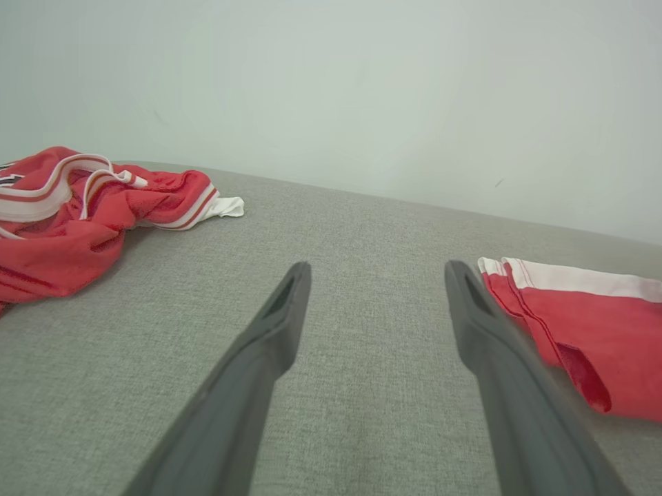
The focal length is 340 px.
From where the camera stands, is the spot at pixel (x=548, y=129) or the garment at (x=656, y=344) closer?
The garment at (x=656, y=344).

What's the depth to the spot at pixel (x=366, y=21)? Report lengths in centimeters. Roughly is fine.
48 centimeters.

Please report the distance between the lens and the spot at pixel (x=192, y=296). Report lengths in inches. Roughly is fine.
10 inches.

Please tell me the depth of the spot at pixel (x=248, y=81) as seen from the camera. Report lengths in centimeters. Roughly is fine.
54 centimeters.

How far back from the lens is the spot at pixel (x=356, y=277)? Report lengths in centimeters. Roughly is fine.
27 centimeters.

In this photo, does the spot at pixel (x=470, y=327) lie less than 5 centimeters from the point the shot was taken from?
No.

